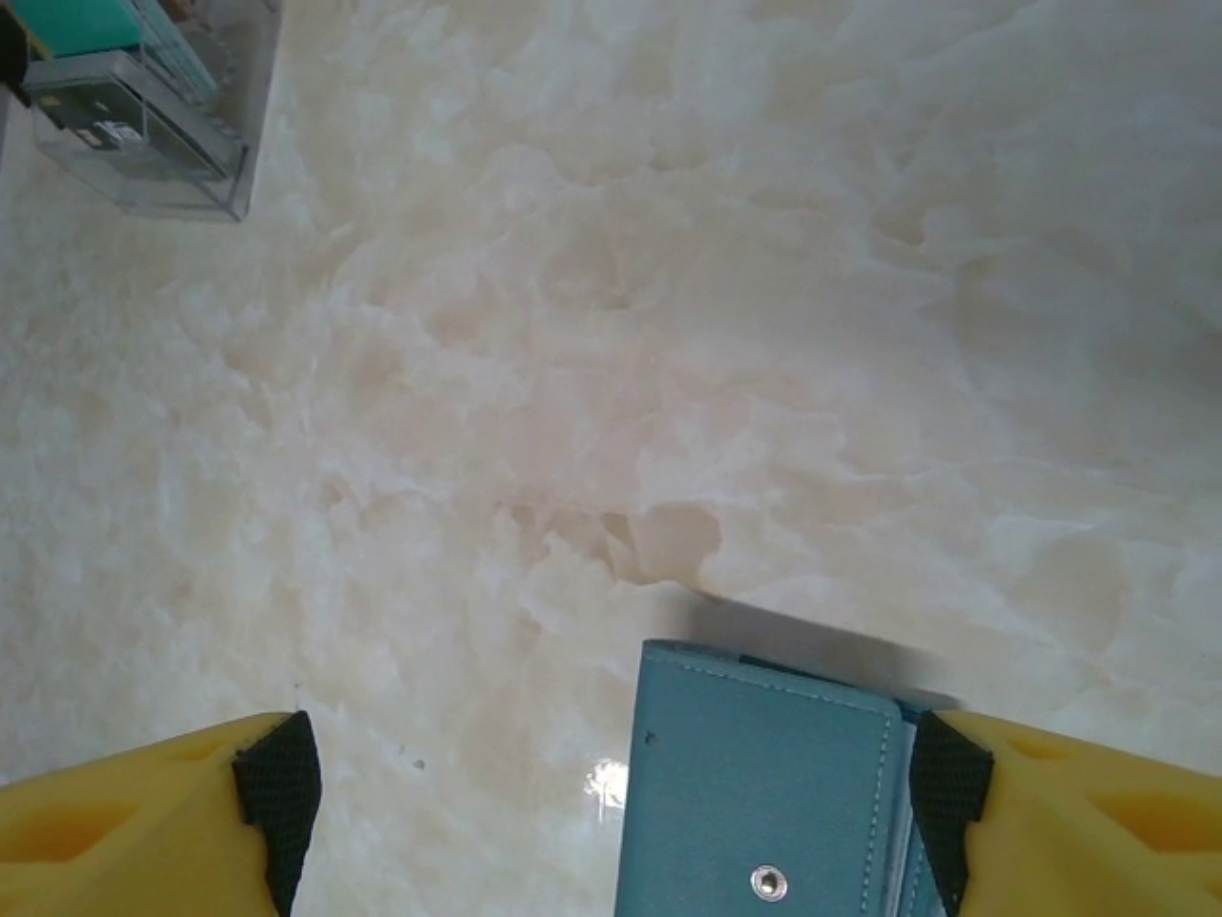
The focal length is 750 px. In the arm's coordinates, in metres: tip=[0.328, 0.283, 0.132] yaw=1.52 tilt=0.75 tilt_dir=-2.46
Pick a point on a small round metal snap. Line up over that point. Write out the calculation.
Small round metal snap: pixel (768, 881)
Where the gripper would land: (859, 634)
Error right in the picture ≈ -0.019 m
Error up in the picture ≈ -0.060 m
Picture right, in the arm's axes = (cos(yaw), sin(yaw)) = (cos(1.52), sin(1.52)) = (0.051, 0.999)
Picture up, in the arm's axes = (-sin(yaw), cos(yaw)) = (-0.999, 0.051)
Move = error right * picture right + error up * picture up = -0.019 * (0.051, 0.999) + (-0.060) * (-0.999, 0.051) = (0.059, -0.022) m
New position = tip + move = (0.328, 0.283) + (0.059, -0.022) = (0.387, 0.261) m
Distance to move = sqrt(0.059^2 + (-0.022)^2) = 0.063 m
Lined up already (within 0.02 m)? 0.063 >= 0.02, so no
